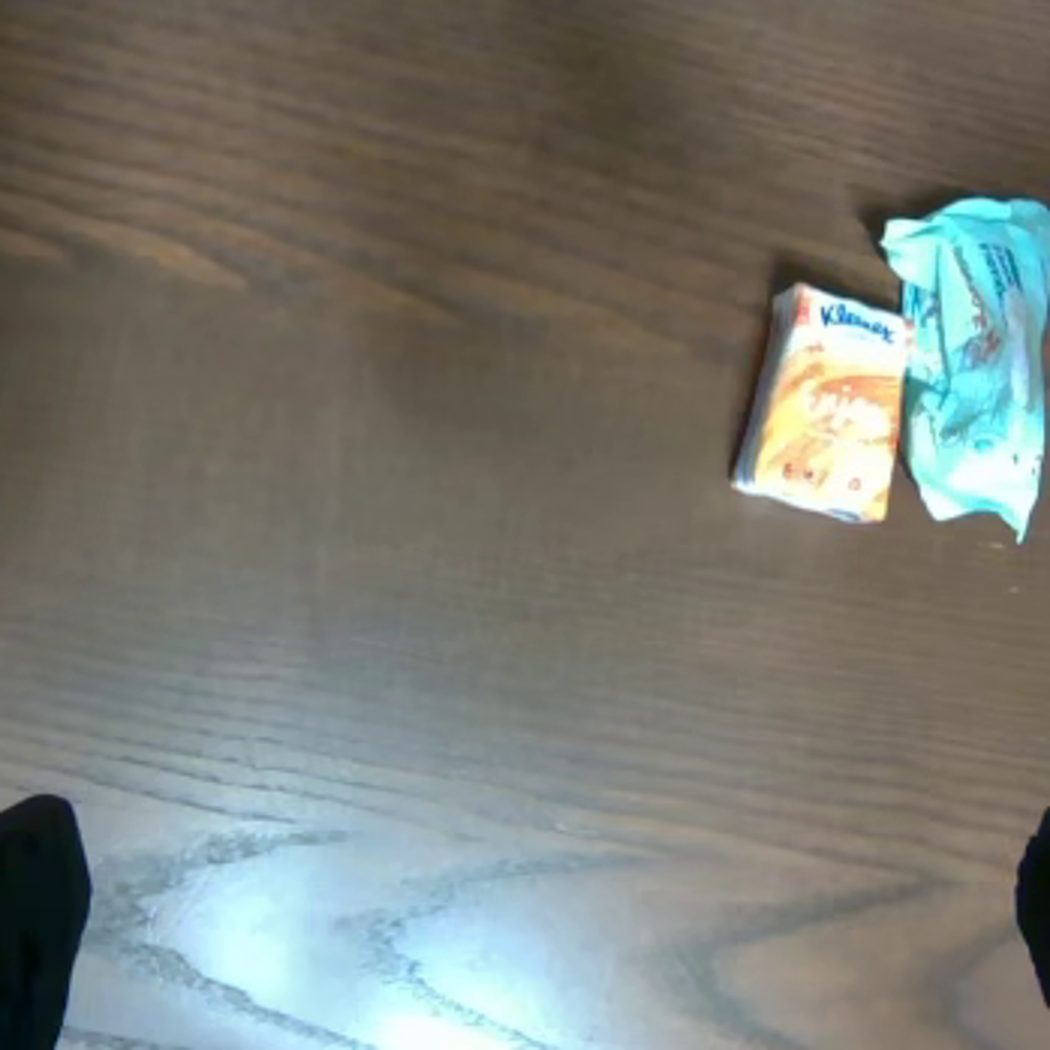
Of the orange packet at column 822, row 431 and the teal packet at column 970, row 254, the one you would call bigger is the teal packet.
The span of the orange packet at column 822, row 431 from edge to edge is 0.049m.
To grasp the teal packet at column 970, row 254, the gripper must open about 0.044m.
The range from the camera to the orange packet at column 822, row 431 is 0.333m.
